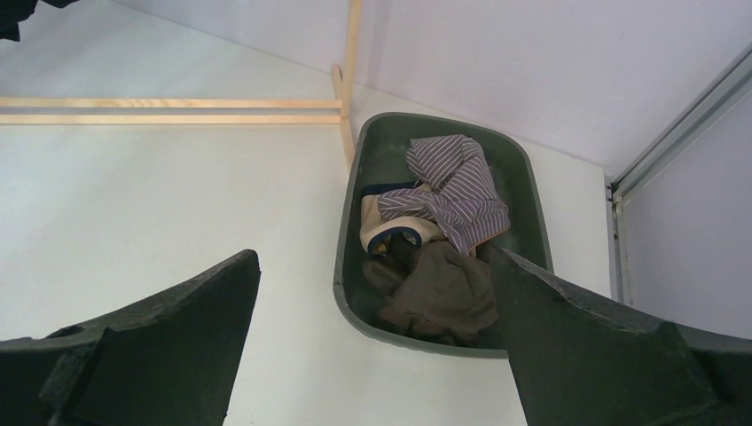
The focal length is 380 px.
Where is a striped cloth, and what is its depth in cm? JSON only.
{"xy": [466, 208], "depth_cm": 45.5}
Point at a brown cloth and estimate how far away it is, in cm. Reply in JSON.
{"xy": [432, 280], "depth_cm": 41.0}
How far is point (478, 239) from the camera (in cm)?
46.1
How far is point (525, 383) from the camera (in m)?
0.117
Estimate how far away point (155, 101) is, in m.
0.567
